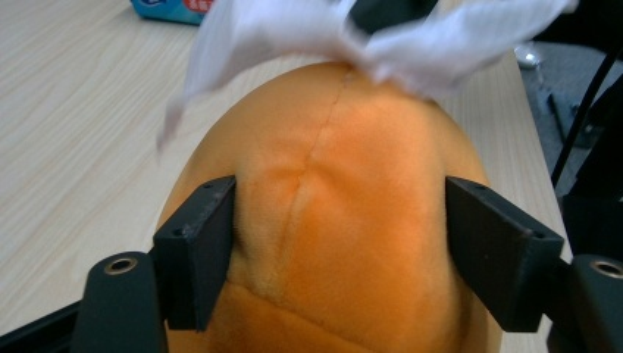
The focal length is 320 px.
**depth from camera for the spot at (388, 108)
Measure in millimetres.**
87

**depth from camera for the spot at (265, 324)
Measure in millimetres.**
79

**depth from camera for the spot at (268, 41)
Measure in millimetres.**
95

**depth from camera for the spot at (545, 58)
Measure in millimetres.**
1387

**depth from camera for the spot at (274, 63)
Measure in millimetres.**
274

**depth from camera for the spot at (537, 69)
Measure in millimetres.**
1336

